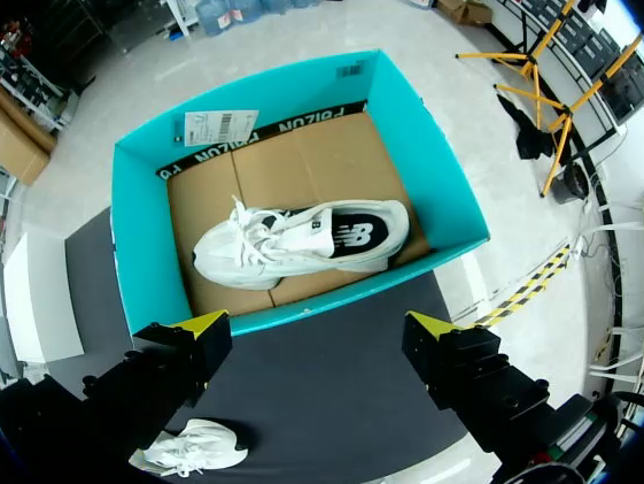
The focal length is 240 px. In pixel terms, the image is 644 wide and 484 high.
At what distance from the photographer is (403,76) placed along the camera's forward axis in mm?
238

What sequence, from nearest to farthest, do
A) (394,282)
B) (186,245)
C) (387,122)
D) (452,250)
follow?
1. (394,282)
2. (452,250)
3. (387,122)
4. (186,245)

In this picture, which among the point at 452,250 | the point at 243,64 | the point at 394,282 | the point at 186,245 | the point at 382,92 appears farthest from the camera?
the point at 243,64

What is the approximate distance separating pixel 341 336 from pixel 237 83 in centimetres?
37.7

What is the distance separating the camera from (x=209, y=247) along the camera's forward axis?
298 mm

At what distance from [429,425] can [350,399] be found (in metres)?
0.17

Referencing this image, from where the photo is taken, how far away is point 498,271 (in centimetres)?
111.2

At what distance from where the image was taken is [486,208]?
1167 millimetres

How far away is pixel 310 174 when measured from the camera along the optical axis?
376mm

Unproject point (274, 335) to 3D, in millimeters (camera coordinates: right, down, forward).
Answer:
(-70, 141, 345)

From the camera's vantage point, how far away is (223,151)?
37.4cm

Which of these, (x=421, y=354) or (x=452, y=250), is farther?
(x=452, y=250)

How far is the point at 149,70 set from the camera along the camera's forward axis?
1.41 metres

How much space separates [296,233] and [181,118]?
22.7cm

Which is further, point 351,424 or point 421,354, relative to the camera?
point 351,424

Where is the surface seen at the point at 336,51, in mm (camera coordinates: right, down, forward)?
(113, -1361, 1351)

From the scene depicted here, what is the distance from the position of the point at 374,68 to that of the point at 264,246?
0.964ft

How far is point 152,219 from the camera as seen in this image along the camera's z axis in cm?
30.6

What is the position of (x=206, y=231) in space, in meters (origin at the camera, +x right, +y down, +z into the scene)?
(-0.189, -0.015, 0.365)

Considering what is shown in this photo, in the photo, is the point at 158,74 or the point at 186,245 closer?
the point at 186,245

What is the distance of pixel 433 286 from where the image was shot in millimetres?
350

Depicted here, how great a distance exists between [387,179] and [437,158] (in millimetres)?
123

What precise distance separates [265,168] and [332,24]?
6.438 ft
